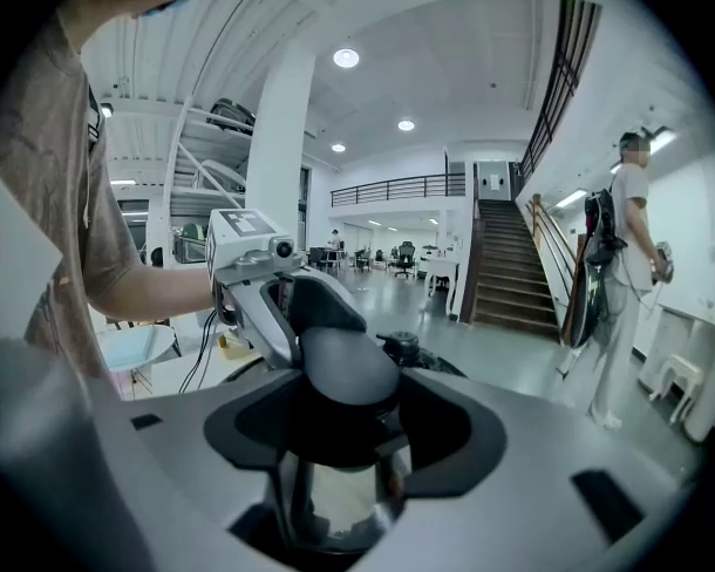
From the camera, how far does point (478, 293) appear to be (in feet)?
7.64

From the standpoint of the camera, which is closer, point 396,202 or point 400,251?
point 400,251

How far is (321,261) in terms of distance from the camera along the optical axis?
16.902 feet

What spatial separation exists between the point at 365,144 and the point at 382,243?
4045 mm

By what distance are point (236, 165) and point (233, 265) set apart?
1.77m

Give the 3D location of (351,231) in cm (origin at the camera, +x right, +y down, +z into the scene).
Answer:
(-27.4, -237.9, 748.0)

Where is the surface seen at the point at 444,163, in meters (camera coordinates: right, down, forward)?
(3.105, -4.280, 5.106)

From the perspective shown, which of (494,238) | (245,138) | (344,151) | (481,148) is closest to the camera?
(245,138)

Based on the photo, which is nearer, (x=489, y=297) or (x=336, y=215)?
(x=489, y=297)

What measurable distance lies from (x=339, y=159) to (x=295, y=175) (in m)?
7.55

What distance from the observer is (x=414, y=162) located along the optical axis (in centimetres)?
556.5

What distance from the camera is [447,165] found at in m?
5.12

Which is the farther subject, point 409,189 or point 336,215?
point 336,215

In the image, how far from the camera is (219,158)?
1014 mm

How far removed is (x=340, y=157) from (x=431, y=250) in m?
5.52

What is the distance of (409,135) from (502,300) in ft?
19.96

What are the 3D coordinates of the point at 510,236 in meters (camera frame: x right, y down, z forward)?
(3.235, -1.027, 2.994)

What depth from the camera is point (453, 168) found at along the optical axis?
208.60 inches

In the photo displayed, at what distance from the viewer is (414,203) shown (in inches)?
227.38

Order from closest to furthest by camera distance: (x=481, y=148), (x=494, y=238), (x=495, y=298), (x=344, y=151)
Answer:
(x=495, y=298)
(x=494, y=238)
(x=481, y=148)
(x=344, y=151)

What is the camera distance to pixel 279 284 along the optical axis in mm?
171

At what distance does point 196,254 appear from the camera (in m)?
0.79

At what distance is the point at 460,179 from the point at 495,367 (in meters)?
6.14
